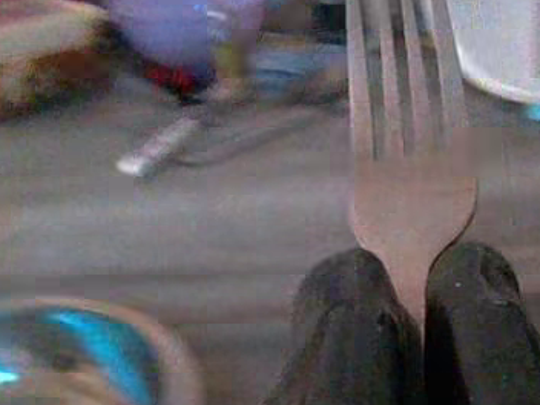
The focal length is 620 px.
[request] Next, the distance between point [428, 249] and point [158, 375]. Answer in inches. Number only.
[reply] 4.8
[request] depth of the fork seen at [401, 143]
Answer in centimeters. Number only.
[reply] 11.5
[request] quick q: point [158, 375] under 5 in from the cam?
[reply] no
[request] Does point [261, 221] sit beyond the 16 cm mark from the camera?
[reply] yes
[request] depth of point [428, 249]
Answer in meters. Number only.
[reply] 0.099
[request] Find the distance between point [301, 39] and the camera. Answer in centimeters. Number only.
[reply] 54.5
